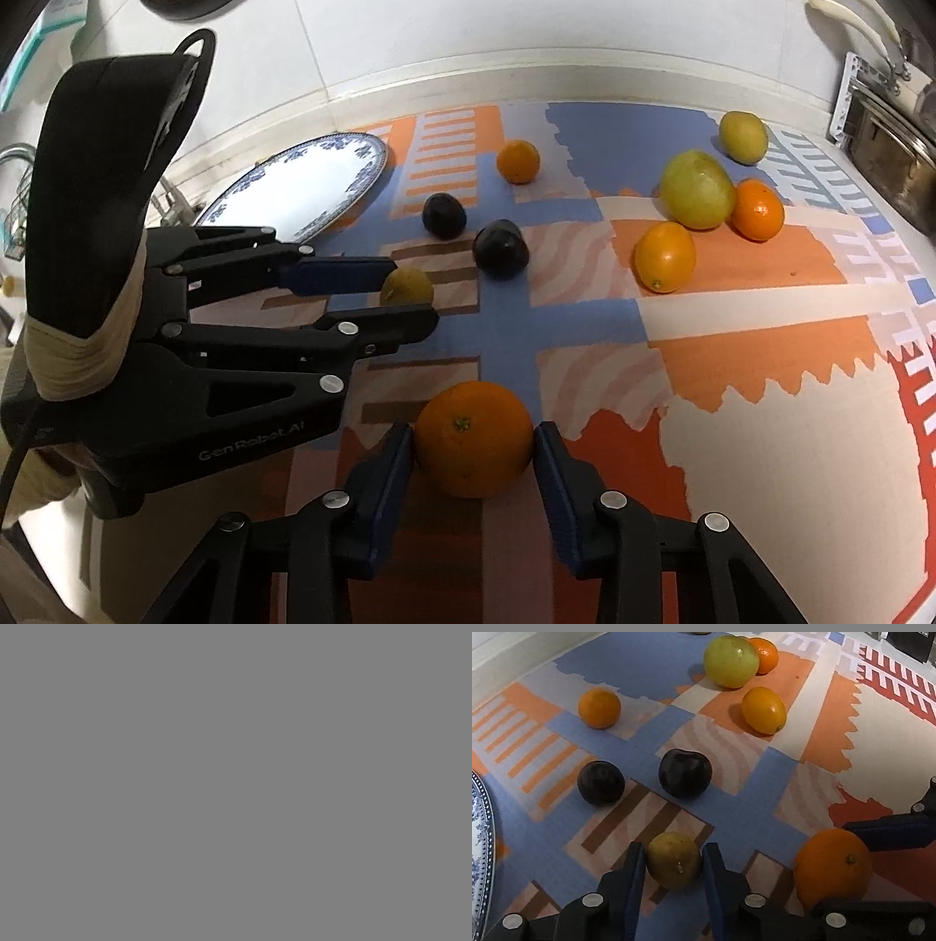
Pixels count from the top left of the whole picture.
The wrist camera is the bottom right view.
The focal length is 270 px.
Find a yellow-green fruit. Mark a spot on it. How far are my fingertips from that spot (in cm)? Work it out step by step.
Where the fingertips would meet: pixel (673, 852), depth ≈ 13.1 cm
Yellow-green fruit: pixel (674, 859), depth ≈ 11.2 cm
Forward = object depth − fingertip depth = 11.2 − 13.1 = -1.9 cm
Right of the fingertips ≈ 0.1 cm
Down from the fingertips ≈ -0.2 cm
Distance = √(forward² + right² + down²) = √((-1.9)² + 0.1² + (-0.2)²) = 1.9 cm
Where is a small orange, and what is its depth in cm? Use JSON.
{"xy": [766, 655], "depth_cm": 22.7}
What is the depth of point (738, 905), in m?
0.077
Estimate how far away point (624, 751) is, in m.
0.185
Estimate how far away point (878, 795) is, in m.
0.153
